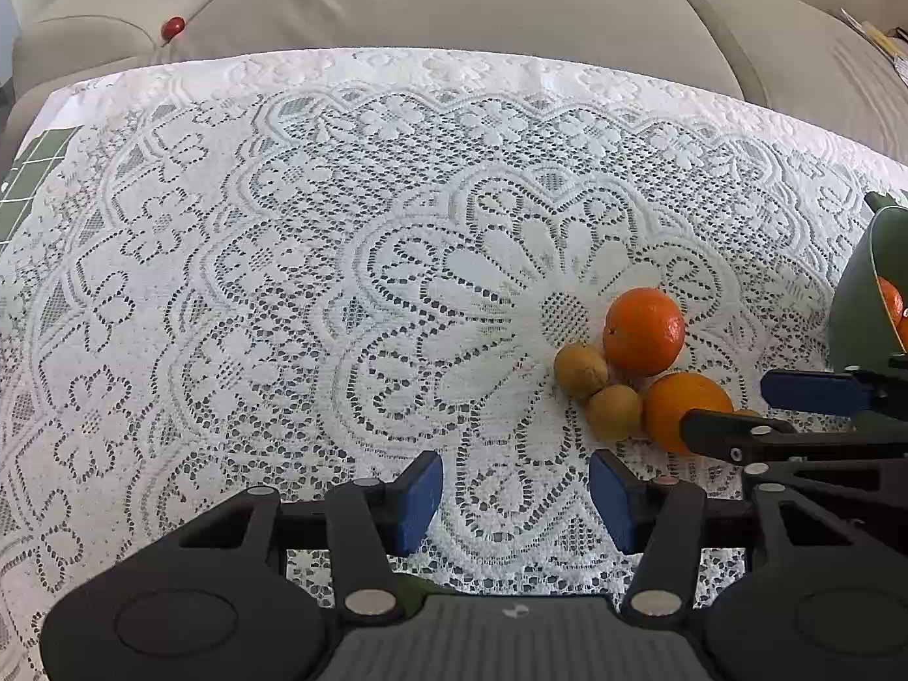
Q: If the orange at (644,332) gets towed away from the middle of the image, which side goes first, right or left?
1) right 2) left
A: 1
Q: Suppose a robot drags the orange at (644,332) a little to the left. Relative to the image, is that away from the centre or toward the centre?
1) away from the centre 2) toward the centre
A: 2
